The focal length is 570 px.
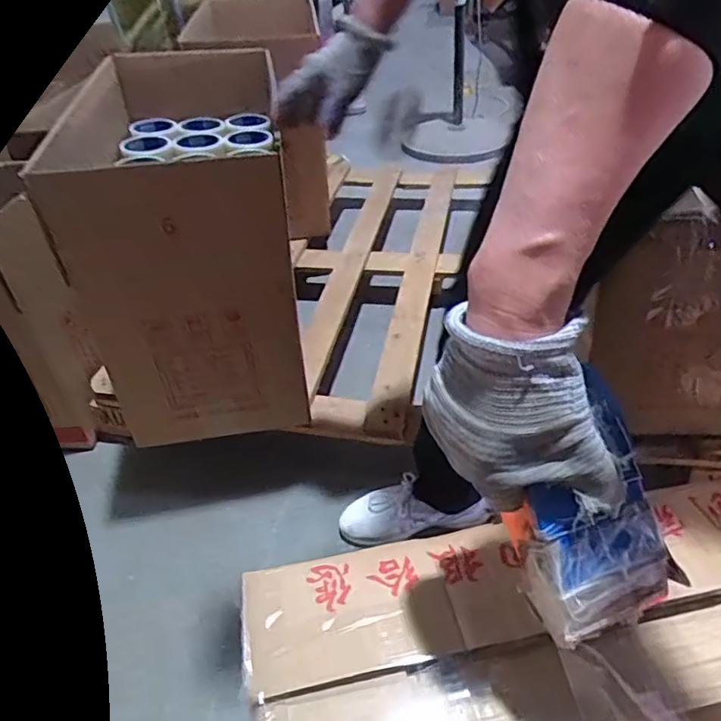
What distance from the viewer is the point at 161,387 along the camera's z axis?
835 mm

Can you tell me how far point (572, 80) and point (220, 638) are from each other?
2.550 feet

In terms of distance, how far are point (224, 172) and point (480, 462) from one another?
48.6cm

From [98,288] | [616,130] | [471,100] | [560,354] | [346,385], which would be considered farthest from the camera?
[471,100]

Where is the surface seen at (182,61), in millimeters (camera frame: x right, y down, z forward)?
(-298, -500, 959)

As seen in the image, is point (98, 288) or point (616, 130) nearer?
point (616, 130)

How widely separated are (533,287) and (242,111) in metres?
0.96

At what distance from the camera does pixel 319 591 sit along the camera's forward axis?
46.6 centimetres

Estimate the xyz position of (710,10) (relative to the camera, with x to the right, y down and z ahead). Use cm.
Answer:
(14.5, -14.5, 23.7)

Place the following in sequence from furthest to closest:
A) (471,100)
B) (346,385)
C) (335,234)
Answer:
(471,100), (335,234), (346,385)

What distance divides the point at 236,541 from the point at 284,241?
0.48 meters

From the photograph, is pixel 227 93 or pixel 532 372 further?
pixel 227 93

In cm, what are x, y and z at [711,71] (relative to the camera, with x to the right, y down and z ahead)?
(15.5, -12.8, 25.3)

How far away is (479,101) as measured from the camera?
7.573 ft

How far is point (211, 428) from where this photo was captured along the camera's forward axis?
899mm

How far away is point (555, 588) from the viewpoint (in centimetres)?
32.1

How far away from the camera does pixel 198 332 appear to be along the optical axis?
0.80 m

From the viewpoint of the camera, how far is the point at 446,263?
132.4 cm

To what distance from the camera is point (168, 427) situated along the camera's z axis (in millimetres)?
874

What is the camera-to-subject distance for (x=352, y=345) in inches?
51.69

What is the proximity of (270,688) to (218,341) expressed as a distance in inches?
19.78

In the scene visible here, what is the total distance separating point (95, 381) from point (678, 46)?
3.218 feet

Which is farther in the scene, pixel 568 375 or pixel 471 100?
pixel 471 100
